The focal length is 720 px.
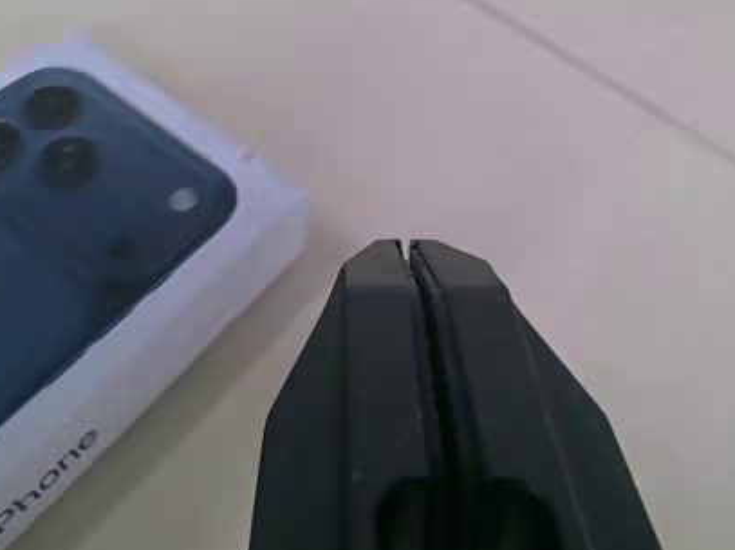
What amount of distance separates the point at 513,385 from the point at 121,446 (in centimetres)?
11.6

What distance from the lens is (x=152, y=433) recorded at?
0.16 m

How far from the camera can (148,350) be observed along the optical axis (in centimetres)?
14.9

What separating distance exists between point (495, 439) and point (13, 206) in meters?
0.13

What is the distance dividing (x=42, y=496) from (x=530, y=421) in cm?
11.8

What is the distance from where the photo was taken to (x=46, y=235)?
15.4 cm

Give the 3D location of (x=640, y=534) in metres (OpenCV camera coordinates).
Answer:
(0.022, 0.021, 0.060)

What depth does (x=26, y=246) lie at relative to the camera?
15.2cm

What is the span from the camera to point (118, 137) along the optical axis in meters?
0.17

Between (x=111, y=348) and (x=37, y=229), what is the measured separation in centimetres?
3.4

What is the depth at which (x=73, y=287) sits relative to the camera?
149mm

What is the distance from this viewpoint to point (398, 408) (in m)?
0.06

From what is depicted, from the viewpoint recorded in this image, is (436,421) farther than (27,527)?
No

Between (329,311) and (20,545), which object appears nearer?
(329,311)

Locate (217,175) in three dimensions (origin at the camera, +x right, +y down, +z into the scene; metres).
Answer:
(-0.036, -0.024, 0.168)

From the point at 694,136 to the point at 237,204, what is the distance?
0.550 ft

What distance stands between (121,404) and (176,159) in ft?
0.19

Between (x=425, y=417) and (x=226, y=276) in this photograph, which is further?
(x=226, y=276)

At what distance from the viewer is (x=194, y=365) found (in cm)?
16.9

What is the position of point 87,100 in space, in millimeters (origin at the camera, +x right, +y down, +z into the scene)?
(-71, -44, 175)

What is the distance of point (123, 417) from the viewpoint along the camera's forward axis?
0.15 m
